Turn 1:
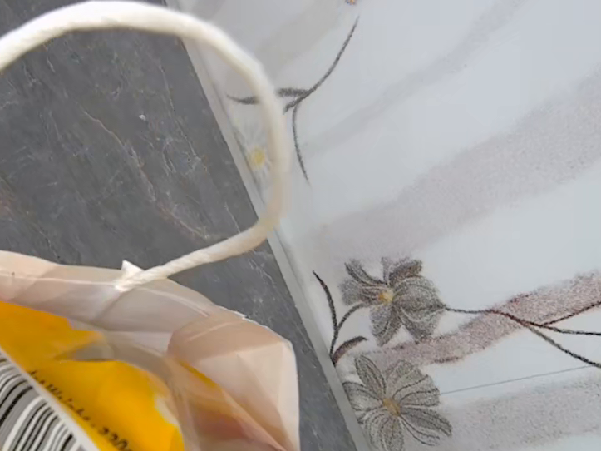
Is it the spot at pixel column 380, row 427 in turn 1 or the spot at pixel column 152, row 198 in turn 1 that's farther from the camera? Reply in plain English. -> The spot at pixel column 380, row 427 in turn 1 is deeper.
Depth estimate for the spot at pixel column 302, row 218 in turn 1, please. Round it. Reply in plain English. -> 0.64 m or so.
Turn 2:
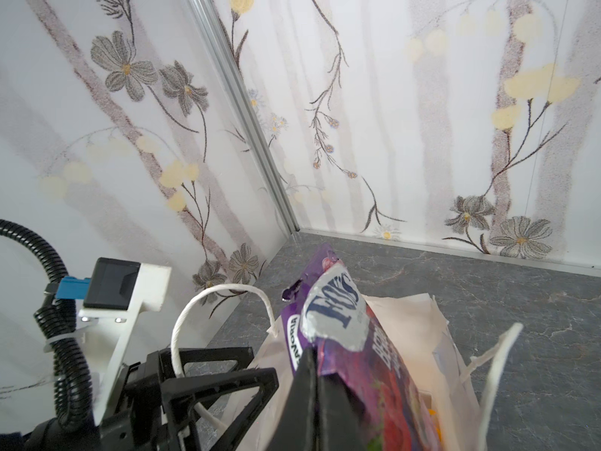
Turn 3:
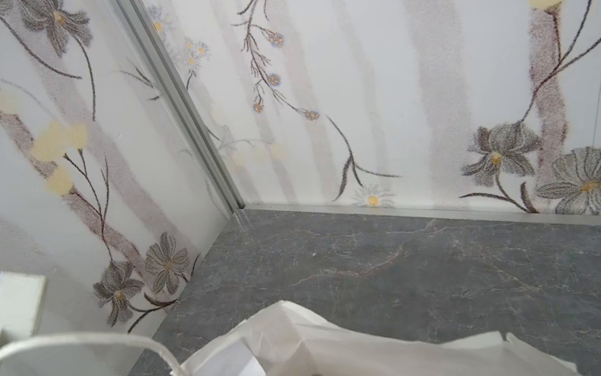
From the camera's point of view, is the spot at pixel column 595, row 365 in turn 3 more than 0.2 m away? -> Yes.
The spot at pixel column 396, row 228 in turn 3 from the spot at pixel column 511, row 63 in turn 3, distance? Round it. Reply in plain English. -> 0.26 m
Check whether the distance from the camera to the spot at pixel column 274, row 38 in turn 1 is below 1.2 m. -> Yes.
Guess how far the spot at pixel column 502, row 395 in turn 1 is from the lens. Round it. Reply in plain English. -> The depth is 0.56 m.
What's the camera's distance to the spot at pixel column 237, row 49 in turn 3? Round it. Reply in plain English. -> It's 0.58 m away.
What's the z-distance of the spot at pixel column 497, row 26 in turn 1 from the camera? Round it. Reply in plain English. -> That's 0.50 m.
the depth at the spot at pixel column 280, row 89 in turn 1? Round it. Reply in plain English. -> 0.62 m.
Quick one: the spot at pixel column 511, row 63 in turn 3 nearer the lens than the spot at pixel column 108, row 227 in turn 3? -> Yes.
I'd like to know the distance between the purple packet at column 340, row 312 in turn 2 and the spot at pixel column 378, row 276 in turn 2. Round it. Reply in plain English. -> I get 0.53 m.
